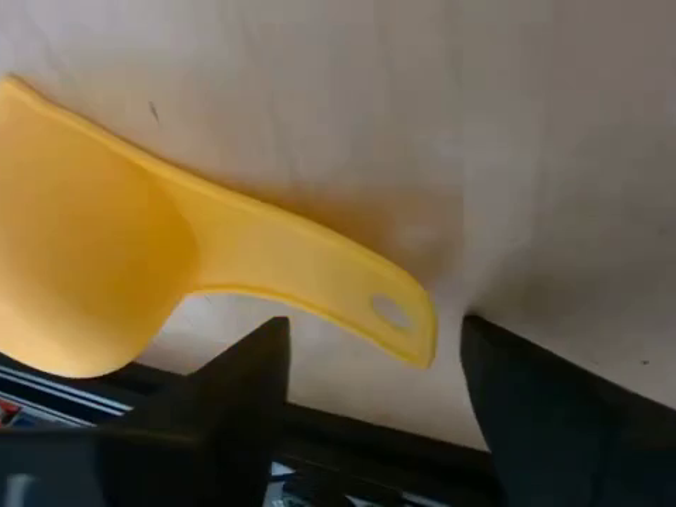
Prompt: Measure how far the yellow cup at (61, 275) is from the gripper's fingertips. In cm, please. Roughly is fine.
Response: 7 cm.

